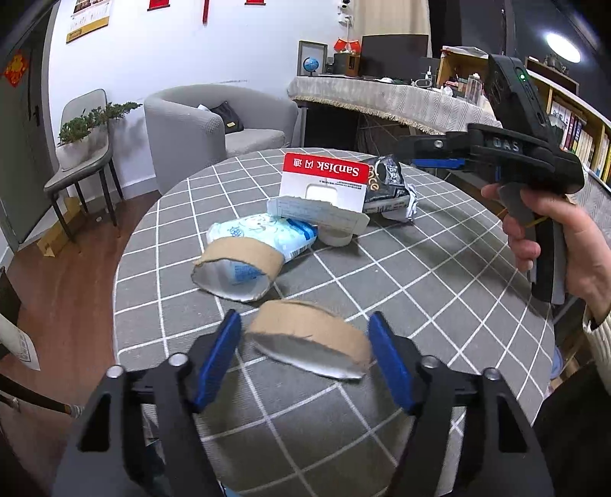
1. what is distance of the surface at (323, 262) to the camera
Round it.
0.18 meters.
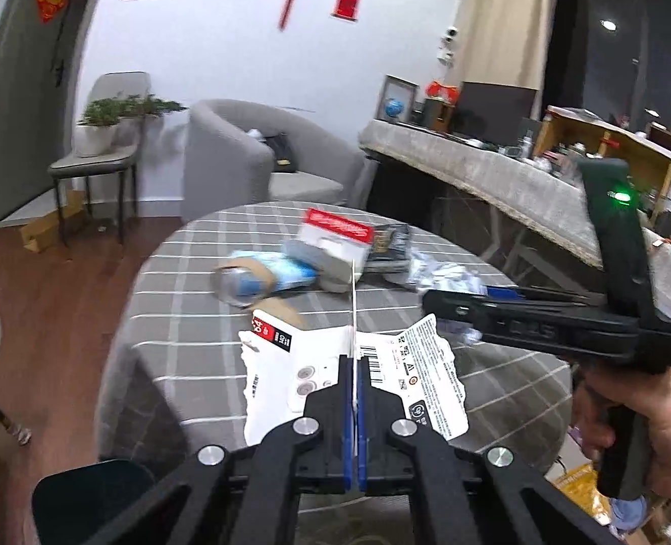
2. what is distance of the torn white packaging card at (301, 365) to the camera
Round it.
0.14 meters.
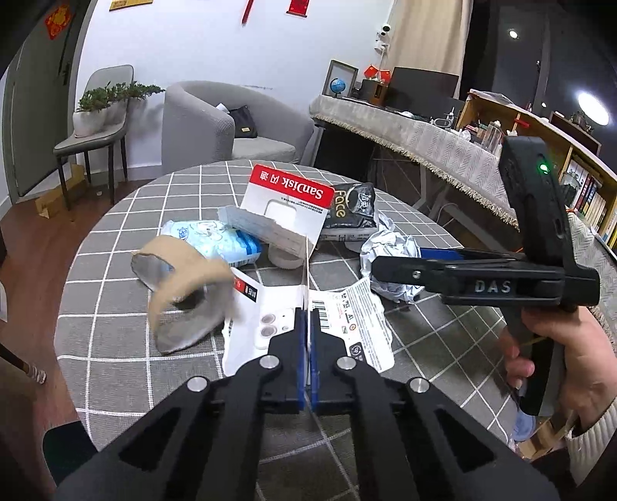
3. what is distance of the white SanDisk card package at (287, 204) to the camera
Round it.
0.19 meters.
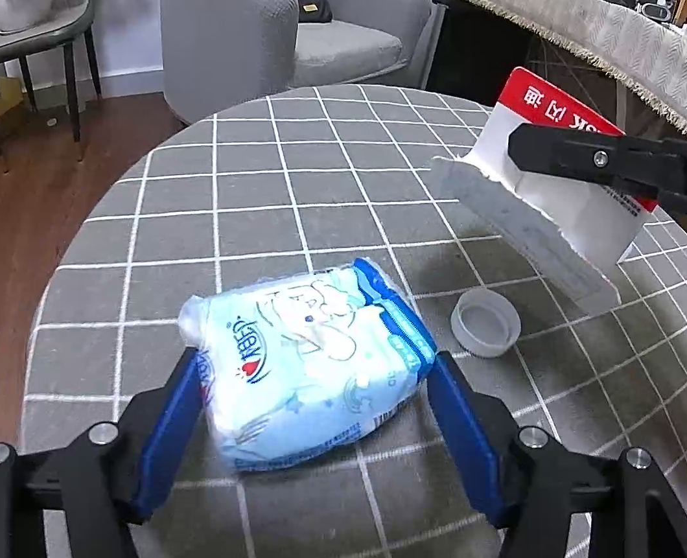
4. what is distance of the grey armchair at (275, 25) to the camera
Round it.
0.64 meters.
